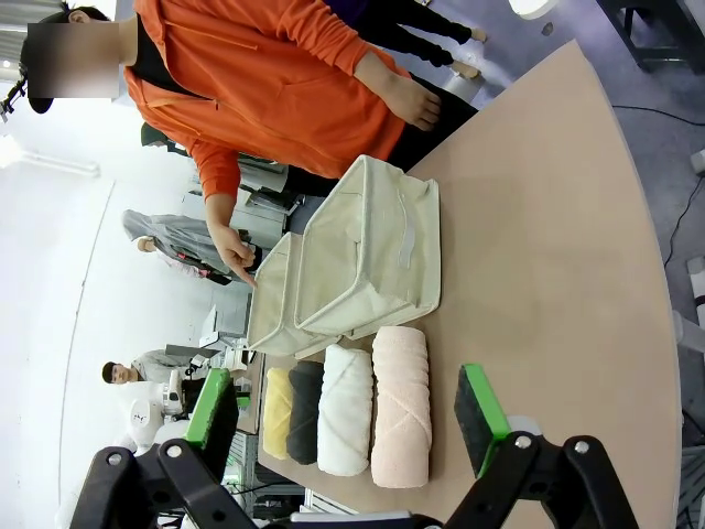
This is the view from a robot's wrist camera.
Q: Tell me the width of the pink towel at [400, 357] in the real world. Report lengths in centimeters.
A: I'd put it at 6.7 centimetres.
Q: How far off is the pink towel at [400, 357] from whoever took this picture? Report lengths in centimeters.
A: Roughly 51.9 centimetres.
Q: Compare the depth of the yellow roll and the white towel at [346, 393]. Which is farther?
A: The yellow roll is deeper.
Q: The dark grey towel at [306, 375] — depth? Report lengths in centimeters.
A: Depth: 77.7 centimetres.
